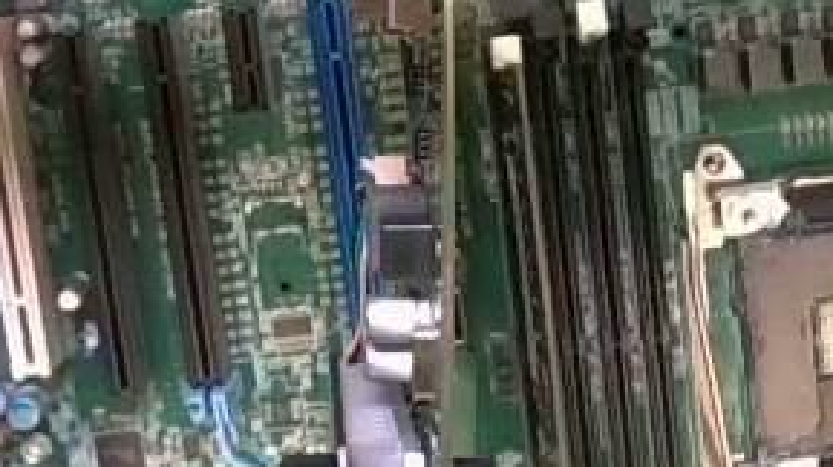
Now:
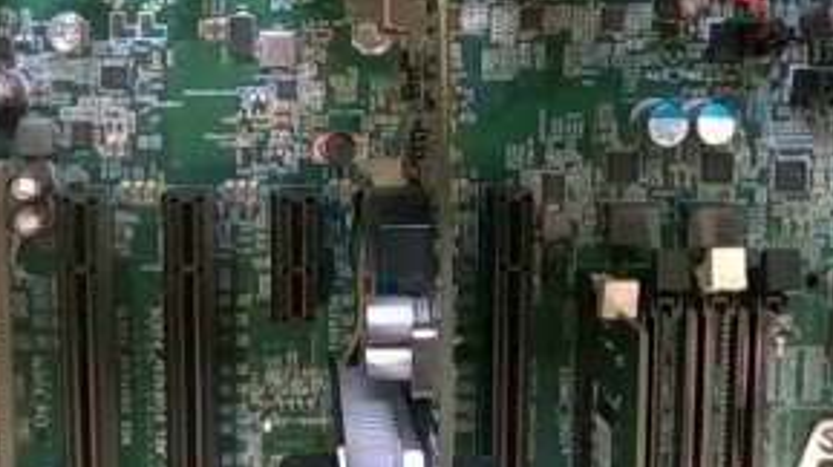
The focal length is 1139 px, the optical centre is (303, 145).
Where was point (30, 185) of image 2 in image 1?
[29, 27]
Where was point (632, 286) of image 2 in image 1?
[514, 39]
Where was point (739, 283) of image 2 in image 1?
[603, 26]
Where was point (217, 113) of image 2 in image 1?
out of view
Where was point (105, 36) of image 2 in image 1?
out of view
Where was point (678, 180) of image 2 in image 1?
out of view
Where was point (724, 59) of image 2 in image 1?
out of view
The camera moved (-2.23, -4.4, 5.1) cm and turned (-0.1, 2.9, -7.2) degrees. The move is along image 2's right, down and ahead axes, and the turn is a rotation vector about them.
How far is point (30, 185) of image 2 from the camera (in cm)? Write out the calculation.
Match in image 1: (29, 27)
Lens distortion: small
Corrected for the turn = (29, 27) rotated by (0.1, -2.9, 7.2) degrees = (-15, -14)
Disparity in y = -14 - 185 = -199 px
Pixels from centre = -14 - 145 = -159 px
Depth = (focal length * move down - pixels from centre * move ahead) / disparity = (1139 * (-4.4) - (-159) * 5.1) / (-199) = (-5011.6 - (-810.9)) / (-199) = -4200.7 / (-199) = 21.1 cm
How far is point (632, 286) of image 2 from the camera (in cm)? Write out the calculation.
Match in image 1: (514, 39)
Lens distortion: small
Corrected for the turn = (514, 39) rotated by (0.1, -2.9, 7.2) degrees = (467, 61)
Disparity in y = 61 - 286 = -225 px
Pixels from centre = 61 - 145 = -84 px
Depth = (focal length * move down - pixels from centre * move ahead) / disparity = (1139 * (-4.4) - (-84) * 5.1) / (-225) = (-5011.6 - (-428.4)) / (-225) = -4583.2 / (-225) = 20.4 cm
